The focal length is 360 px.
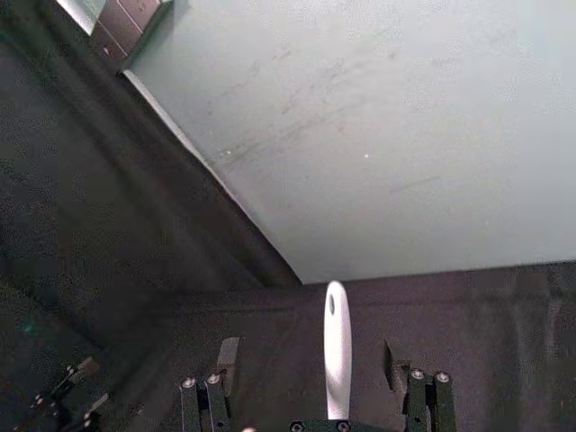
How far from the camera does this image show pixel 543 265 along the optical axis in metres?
0.311

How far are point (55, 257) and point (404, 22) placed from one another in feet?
2.765

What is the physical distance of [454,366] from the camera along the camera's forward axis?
0.295 meters

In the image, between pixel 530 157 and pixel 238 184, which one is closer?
pixel 530 157

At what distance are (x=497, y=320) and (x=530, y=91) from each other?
373 millimetres

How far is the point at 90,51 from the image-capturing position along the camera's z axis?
0.800 m

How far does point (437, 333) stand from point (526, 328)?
0.072 m

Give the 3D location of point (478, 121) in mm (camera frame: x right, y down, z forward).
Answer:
(302, -151, 557)

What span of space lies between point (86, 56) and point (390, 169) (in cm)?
72.0

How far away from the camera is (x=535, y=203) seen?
0.600m

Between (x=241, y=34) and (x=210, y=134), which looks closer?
(x=241, y=34)

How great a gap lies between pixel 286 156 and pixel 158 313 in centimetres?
45.3

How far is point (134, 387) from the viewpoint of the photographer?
23.58 inches

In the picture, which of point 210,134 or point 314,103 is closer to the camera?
point 314,103

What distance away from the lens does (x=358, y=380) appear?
34.5cm

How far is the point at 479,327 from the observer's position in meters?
0.305

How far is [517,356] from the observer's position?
27.0 cm

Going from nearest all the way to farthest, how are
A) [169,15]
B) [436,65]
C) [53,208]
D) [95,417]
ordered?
[95,417]
[436,65]
[169,15]
[53,208]

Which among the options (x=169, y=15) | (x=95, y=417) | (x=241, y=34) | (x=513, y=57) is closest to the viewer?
(x=95, y=417)

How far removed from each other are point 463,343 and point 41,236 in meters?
0.850

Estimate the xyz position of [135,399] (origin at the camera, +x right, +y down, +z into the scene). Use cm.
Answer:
(-24.6, 29.6, 56.8)

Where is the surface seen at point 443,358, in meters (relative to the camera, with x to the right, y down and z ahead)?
(0.136, 0.124, 0.306)

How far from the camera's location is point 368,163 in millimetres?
705
